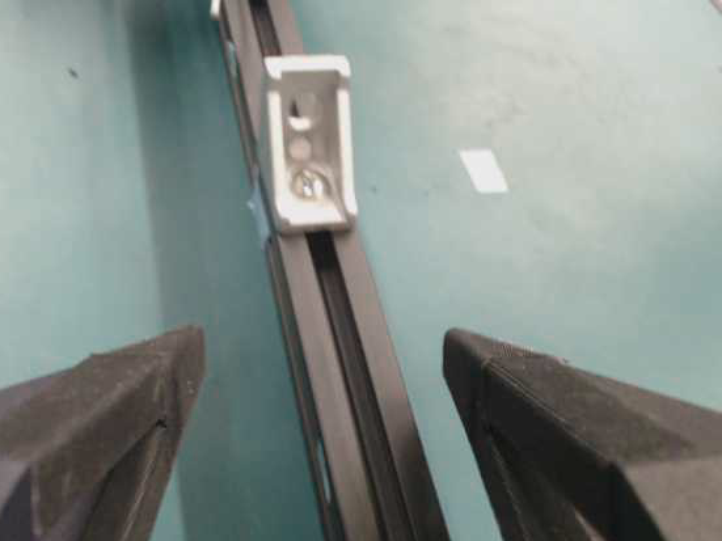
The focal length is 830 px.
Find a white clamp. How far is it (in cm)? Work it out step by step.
Pixel: (304, 130)
Endpoints: (301, 55), (310, 229)
Apparent span = √((310 − 301)² + (229 − 55)²) = 174 px
Real span ≈ 3.8 cm
Depth = focal length × real span / apparent span = 830 × 3.8 / 174 = 18.1 cm
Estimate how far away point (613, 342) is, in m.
0.228
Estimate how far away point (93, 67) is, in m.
0.275
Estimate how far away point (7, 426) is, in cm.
9.8
